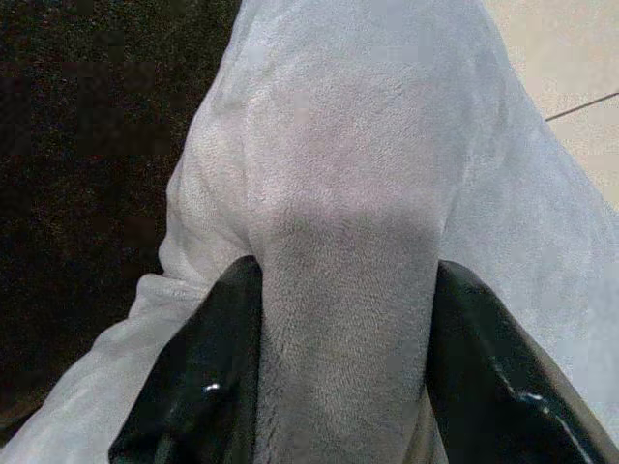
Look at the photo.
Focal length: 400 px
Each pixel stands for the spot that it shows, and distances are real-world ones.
Question: Quick check: how far is the spot at (298, 224) from the spot at (398, 108)? Tell me briefly.
Answer: ~3.4 cm

Question: Tell me the distance between the camera and the spot at (197, 182). Tell me briefly.
Answer: 10.3 cm, roughly.

Question: At what distance from the camera does the spot at (219, 125) appear? Tell me briefly.
Answer: Roughly 9.8 cm.

Question: In this picture, how far from the camera is the spot at (435, 422)? Tell me briefly.
Answer: Approximately 7.8 cm.

Question: Estimate the camera's range to the spot at (381, 382). Tell me briefly.
Answer: 7.3 cm, roughly.

Question: Give me the range from the camera to the spot at (298, 224). Tell me briefly.
Answer: Maybe 8.1 cm.

